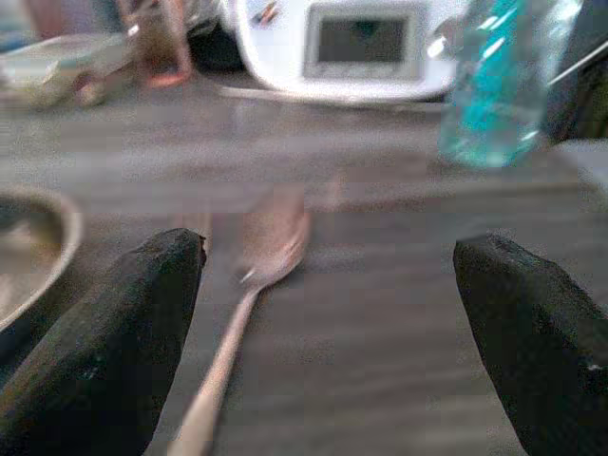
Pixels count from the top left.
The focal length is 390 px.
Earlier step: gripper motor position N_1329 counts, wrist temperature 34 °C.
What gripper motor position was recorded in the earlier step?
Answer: The gripper motor position recorded was N_1329 counts.
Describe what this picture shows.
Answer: A blurry view from a gripper shows a spoon lying on a dark grey surface, with part of a metal bowl on the left and a white device with a screen and a clear teal-tinted bottle at the back.
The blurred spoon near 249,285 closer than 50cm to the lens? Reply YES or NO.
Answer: YES.
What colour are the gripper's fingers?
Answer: The gripper's fingers are black.
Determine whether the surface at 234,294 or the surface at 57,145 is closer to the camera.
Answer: surface at 234,294
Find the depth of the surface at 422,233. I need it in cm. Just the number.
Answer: 22.9
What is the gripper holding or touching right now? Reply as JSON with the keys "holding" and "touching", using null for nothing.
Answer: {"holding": null, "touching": null}
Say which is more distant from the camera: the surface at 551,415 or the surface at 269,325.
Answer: surface at 269,325
